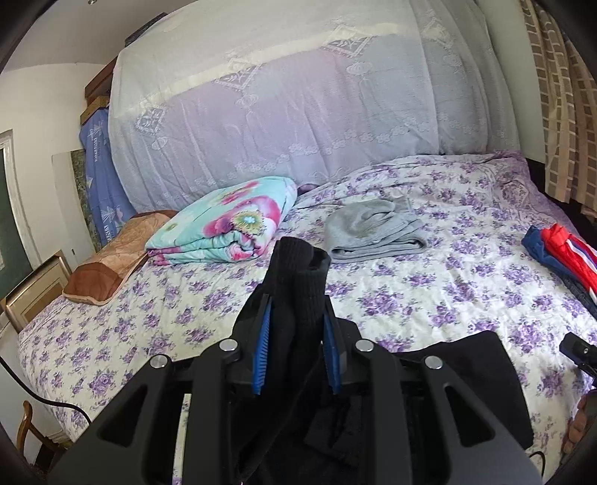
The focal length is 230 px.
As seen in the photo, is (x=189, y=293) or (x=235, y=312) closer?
(x=235, y=312)

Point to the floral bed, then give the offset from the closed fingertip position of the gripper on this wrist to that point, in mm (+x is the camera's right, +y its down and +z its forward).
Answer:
[429,295], offset (226, 49, 204)

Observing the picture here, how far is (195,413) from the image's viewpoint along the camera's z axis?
0.150ft

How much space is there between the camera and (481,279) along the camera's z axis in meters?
0.325

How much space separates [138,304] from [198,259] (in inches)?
8.44

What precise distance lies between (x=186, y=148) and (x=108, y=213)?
79.9 cm

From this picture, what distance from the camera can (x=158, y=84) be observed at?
2.268ft

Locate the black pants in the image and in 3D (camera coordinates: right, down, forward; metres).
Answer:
(299, 284), at (0.002, 0.019, 0.111)

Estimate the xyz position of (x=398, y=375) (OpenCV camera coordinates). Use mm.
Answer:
(33, 42, 60)

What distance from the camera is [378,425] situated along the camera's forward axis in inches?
1.68

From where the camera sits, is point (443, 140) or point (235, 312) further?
point (443, 140)

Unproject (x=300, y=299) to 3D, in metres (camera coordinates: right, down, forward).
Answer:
(0.002, 0.026, 0.110)

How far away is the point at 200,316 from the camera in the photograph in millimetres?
402

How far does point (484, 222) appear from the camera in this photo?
50.3cm

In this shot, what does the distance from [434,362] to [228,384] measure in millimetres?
71

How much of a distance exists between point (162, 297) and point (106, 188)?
114.4 cm

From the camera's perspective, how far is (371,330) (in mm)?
312

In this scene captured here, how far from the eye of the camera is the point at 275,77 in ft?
2.252
